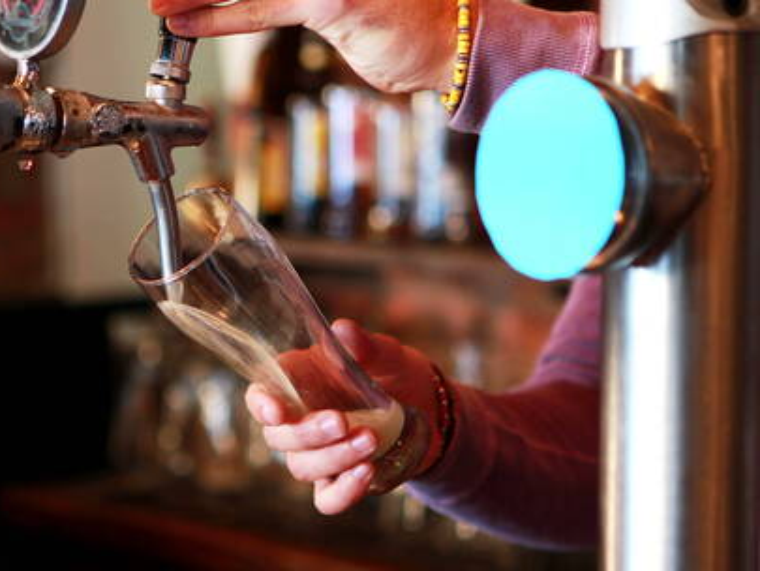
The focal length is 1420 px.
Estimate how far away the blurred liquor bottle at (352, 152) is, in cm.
233.4
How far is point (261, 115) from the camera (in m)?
2.482
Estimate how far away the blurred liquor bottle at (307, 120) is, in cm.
237.7
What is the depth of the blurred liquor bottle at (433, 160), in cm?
218.8
